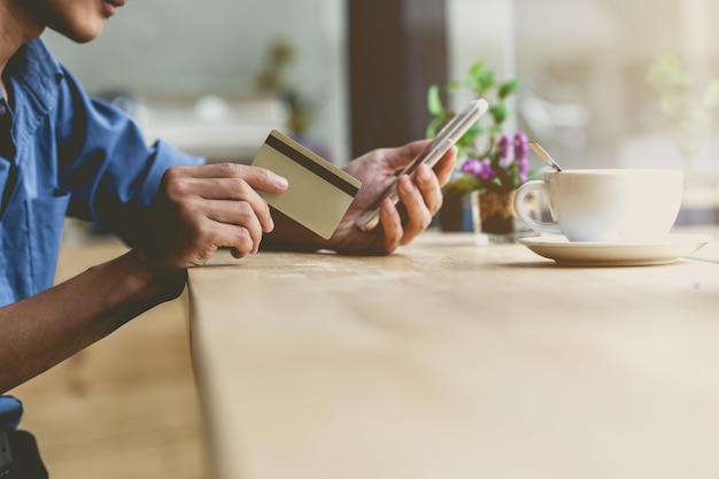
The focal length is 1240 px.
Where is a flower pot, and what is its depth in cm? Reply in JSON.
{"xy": [500, 216], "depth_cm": 128.5}
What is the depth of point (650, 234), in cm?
100.8
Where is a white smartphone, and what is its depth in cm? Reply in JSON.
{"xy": [427, 156], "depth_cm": 109.5}
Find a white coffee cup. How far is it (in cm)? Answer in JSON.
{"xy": [607, 203], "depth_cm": 99.1}
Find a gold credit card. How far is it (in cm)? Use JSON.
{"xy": [307, 184], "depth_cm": 98.8}
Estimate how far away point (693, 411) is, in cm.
58.4
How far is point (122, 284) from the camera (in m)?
1.045
